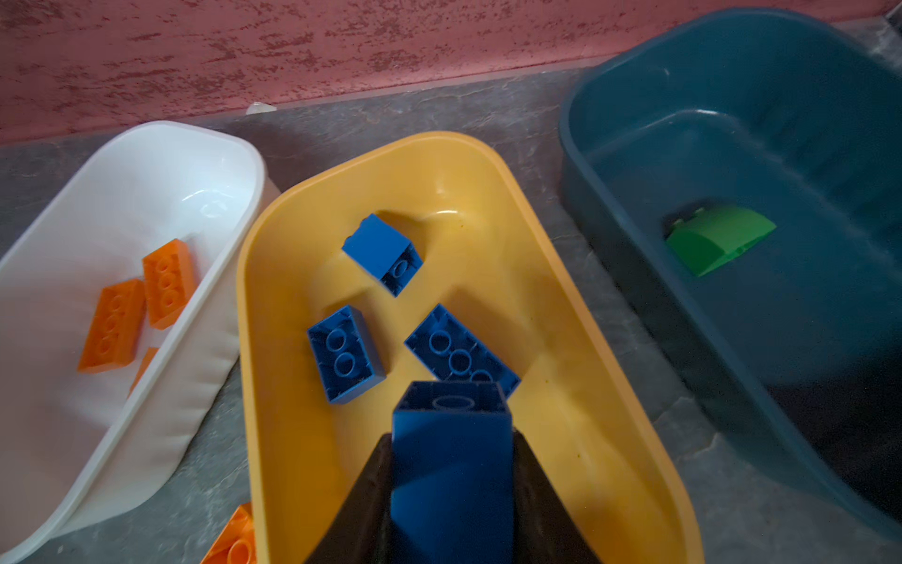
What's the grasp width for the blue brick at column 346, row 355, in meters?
about 0.036 m
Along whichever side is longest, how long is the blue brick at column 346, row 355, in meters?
about 0.050 m
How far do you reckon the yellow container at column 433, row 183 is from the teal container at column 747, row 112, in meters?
about 0.224 m
